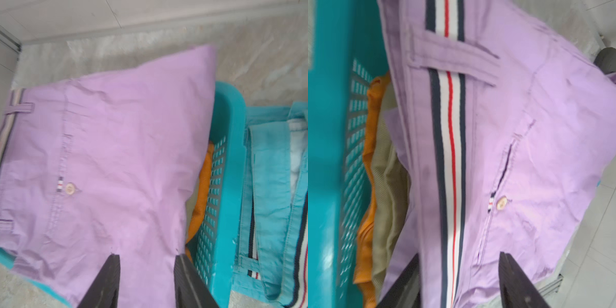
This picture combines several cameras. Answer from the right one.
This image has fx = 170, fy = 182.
How big a vertical shift, in the gripper frame, aims the gripper at the ribbed orange pants at <369, 133> in millimetres?
Answer:
I'd say 40mm up.
What side-to-side motion aligns the claw with the ribbed orange pants at <369, 133> in millimetres?
Answer:
Probably 80mm to the left.
How far to go forward till I'm level with the ribbed orange pants at <369, 133> in millimetres?
Answer:
69mm.
